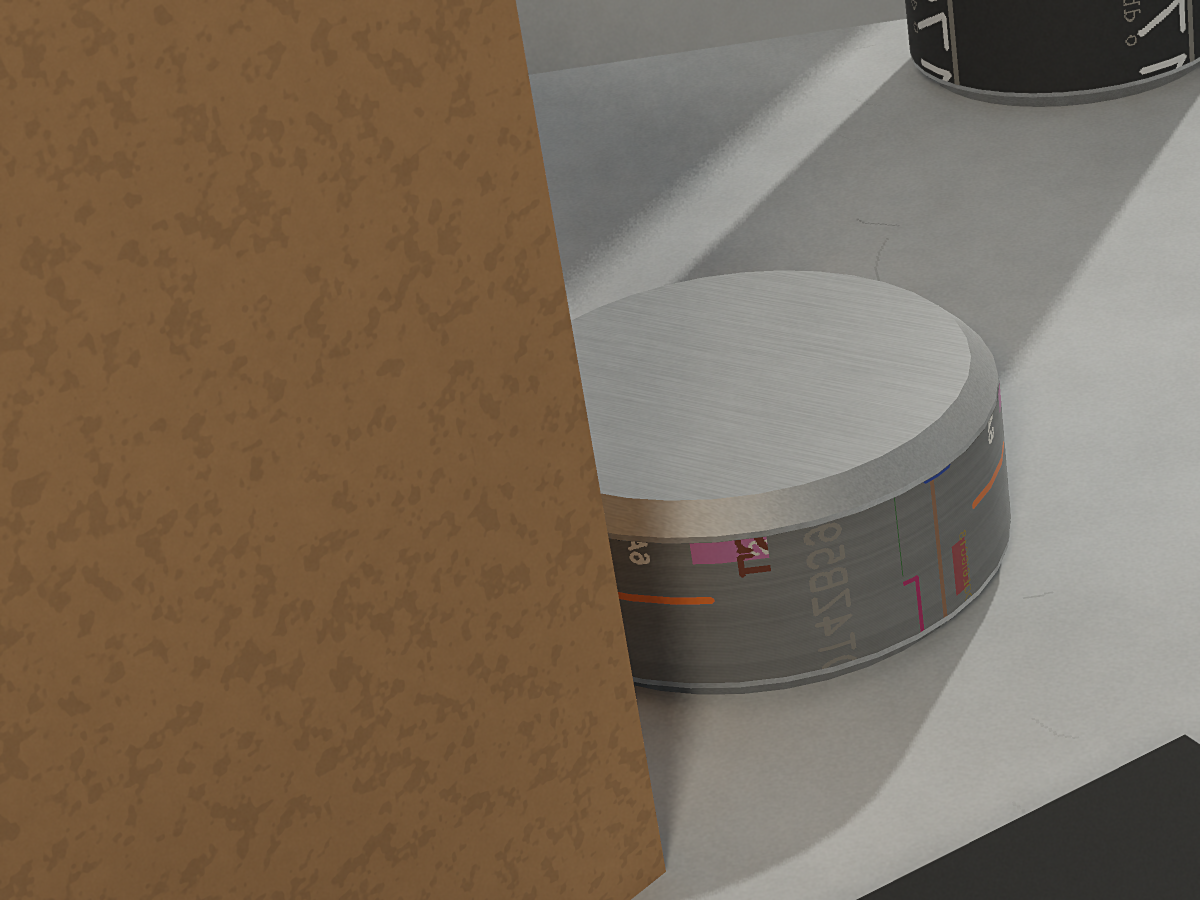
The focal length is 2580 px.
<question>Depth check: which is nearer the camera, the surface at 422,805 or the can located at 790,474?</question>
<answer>the surface at 422,805</answer>
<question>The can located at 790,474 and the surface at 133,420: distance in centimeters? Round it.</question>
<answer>13 cm</answer>
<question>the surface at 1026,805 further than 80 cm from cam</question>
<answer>no</answer>
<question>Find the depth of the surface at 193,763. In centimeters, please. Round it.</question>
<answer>29 cm</answer>
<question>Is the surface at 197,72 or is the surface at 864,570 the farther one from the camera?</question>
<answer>the surface at 864,570</answer>
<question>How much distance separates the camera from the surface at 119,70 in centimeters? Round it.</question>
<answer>26 cm</answer>
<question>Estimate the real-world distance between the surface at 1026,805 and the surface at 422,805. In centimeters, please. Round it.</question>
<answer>9 cm</answer>
